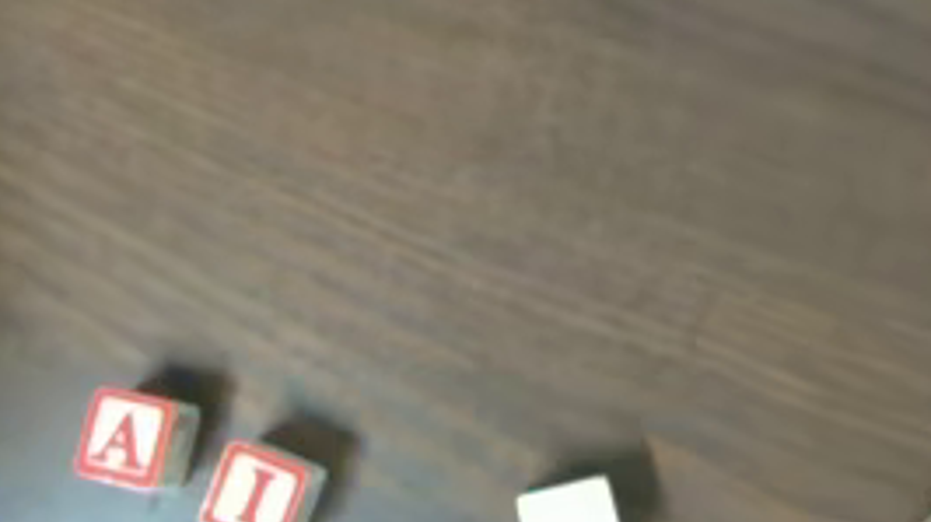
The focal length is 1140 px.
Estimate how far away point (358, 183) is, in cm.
44.5
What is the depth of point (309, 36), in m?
0.47
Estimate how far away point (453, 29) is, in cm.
45.9
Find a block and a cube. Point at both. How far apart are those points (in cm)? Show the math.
Block: at (568, 516), depth ≈ 37.1 cm
Cube: at (267, 481), depth ≈ 38.5 cm
Difference across the image ≈ 10.1 cm
Depth difference = 38.5 - 37.1 = 1.4 cm
Straight-line distance = √(difference across the image² + depth difference²) = √(10.1² + 1.4²) = 10.2 cm
